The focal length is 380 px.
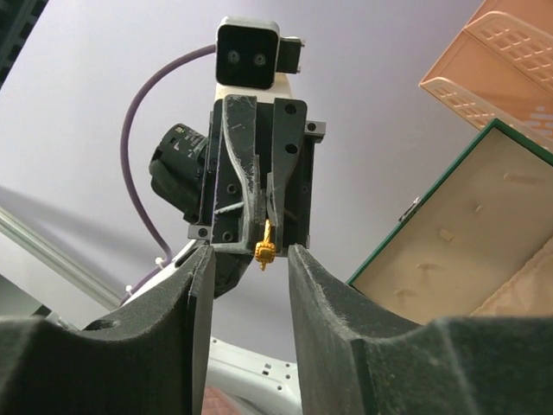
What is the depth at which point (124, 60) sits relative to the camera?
70.3 centimetres

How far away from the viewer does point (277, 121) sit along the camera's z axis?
23.2cm

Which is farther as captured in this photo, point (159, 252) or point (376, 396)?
point (159, 252)

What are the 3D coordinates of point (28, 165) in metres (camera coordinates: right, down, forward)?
(-0.525, -0.089, 0.762)

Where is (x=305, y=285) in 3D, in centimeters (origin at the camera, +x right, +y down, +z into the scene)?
(0.8, 2.1, 10.3)

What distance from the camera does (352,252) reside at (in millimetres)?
756

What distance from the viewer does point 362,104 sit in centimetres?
70.1

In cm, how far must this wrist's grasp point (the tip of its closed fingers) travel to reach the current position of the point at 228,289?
23.6

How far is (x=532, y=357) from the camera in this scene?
3.3 centimetres

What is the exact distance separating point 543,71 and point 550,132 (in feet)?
0.29

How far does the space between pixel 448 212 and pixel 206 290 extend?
1.089 feet

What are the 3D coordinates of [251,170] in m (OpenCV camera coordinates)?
(-0.013, -0.019, 0.196)

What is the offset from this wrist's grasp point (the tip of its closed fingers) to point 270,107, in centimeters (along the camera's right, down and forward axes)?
(0.6, -8.1, 9.1)

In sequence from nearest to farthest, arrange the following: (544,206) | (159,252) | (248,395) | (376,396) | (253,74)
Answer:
(376,396) < (253,74) < (544,206) < (248,395) < (159,252)

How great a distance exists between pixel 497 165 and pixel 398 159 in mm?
348

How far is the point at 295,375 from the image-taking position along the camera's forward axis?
488 millimetres

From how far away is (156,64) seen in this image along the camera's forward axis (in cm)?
70.0

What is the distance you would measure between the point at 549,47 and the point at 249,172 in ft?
1.25

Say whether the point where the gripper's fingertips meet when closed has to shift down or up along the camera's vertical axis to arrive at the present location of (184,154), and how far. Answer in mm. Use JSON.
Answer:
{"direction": "up", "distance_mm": 63}

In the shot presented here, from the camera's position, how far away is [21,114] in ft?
2.43

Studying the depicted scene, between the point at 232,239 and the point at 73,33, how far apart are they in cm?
69.7

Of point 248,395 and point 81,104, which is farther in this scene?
point 81,104

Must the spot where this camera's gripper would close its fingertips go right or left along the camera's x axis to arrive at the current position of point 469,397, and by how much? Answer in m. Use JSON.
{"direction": "right", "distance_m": 0.026}

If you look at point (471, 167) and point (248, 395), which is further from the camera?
point (248, 395)

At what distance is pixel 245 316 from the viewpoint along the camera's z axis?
0.80 meters

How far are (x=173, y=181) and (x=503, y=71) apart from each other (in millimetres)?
423

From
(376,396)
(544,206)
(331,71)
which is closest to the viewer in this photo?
(376,396)
